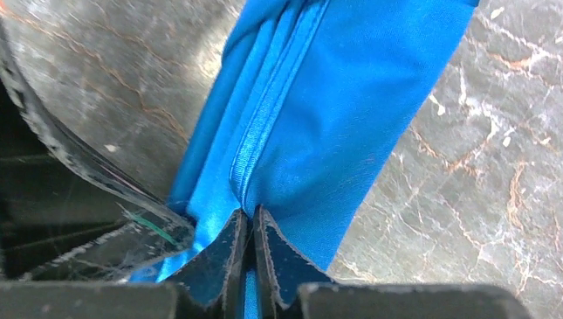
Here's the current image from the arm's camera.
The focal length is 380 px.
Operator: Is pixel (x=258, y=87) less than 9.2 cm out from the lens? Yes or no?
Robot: No
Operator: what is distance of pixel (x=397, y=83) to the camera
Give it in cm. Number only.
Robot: 16.1
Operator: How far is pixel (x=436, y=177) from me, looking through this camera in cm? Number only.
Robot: 17.4
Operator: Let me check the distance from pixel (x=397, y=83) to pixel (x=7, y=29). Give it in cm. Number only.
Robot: 18.0
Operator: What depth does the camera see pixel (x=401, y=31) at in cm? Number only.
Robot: 15.8
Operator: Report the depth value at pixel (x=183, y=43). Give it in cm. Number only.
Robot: 16.9
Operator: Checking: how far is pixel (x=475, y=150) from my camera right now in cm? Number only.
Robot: 17.1
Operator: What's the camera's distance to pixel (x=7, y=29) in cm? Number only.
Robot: 17.0
